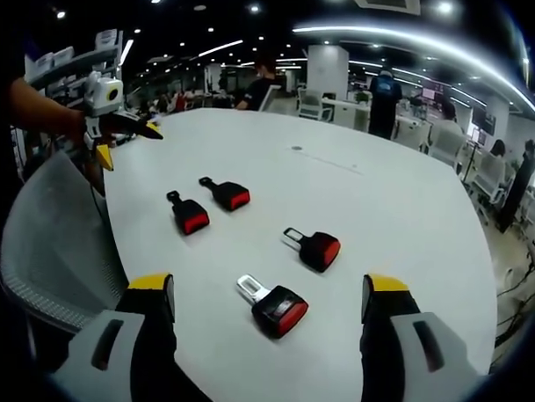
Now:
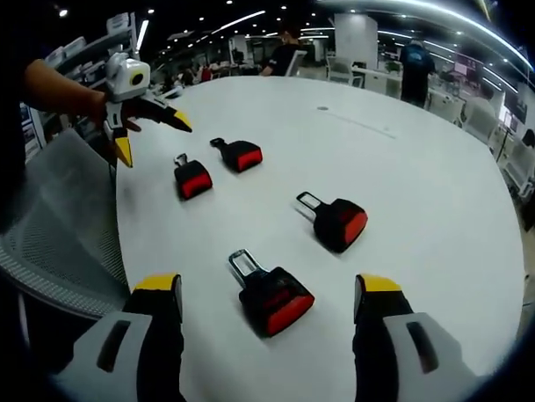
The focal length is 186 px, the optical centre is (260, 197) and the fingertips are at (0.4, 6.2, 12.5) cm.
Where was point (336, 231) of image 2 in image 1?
[318, 256]
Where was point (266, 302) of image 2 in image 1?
[272, 311]
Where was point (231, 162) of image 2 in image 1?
[224, 202]
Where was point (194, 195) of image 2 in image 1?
[194, 231]
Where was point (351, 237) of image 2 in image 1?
[329, 260]
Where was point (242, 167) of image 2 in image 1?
[234, 207]
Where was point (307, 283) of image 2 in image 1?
[299, 296]
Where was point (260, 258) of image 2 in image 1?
[261, 280]
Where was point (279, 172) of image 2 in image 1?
[265, 210]
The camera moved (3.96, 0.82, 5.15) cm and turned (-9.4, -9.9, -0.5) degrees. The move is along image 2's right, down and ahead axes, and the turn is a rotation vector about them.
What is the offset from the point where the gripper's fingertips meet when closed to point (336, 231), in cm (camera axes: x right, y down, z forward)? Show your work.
Match in image 1: (318, 256)
Lens distortion: small
Corrected for the turn = (318, 256) rotated by (9.4, 9.9, 0.5) degrees = (352, 227)
Disparity in x = 352 − 336 = 16 px
Pixels from centre = 352 − 260 = 92 px
Depth = (focal length × move right − pixels from centre × move ahead) / disparity = (186 × 3.96 − 92 × 5.15) / 16 = (736.56 − 473.8) / 16 = 262.76 / 16 = 16.4 cm
Right of the camera ≈ 7.2 cm
Down from the camera ≈ 3.2 cm
Offset = (right, down, depth) − fingertips = (7.2, 3.2, 16.4) − (0.4, 6.2, 12.5) = (6.8, -3.0, 3.9) cm
If I closed now, would that point be between the fingertips? no
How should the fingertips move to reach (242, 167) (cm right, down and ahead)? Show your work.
Match in image 1: (234, 207)
Lens distortion: small
Corrected for the turn = (234, 207) rotated by (9.4, 9.9, 0.5) degrees = (266, 176)
Disparity in x = 266 − 242 = 24 px
Pixels from centre = 266 − 260 = 6 px
Depth = (focal length × move right − pixels from centre × move ahead) / disparity = (186 × 3.96 − 6 × 5.15) / 24 = (736.56 − 30.9) / 24 = 705.66 / 24 = 29.4 cm
Right of the camera ≈ -2.9 cm
Down from the camera ≈ -4.9 cm
Offset = (right, down, depth) − fingertips = (-2.9, -4.9, 29.4) − (0.4, 6.2, 12.5) = (-3.3, -11.1, 16.9) cm
If I closed now, would that point be between the fingertips? no
